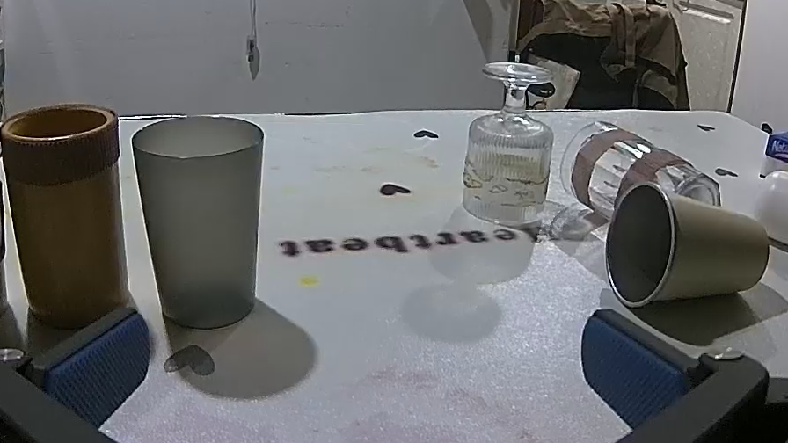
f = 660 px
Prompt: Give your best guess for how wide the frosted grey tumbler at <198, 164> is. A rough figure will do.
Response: 0.06 metres

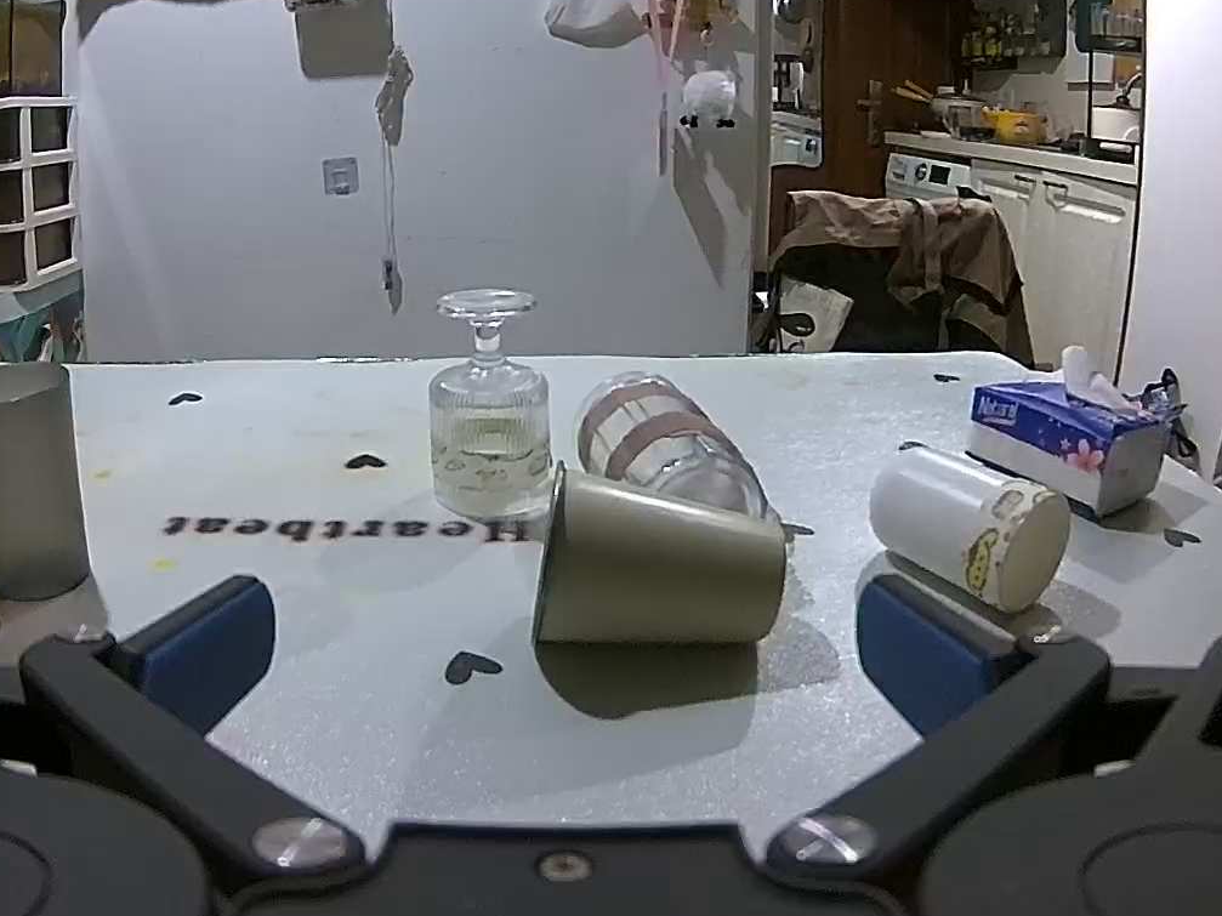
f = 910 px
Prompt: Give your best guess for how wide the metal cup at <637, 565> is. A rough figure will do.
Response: 0.06 metres

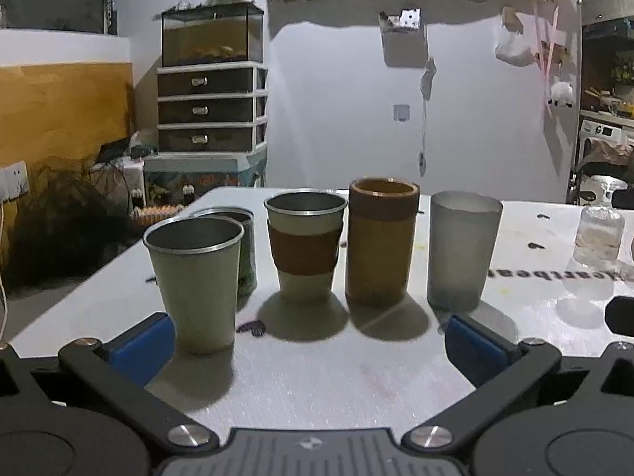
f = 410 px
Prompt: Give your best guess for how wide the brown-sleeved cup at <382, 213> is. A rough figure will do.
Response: 0.06 metres

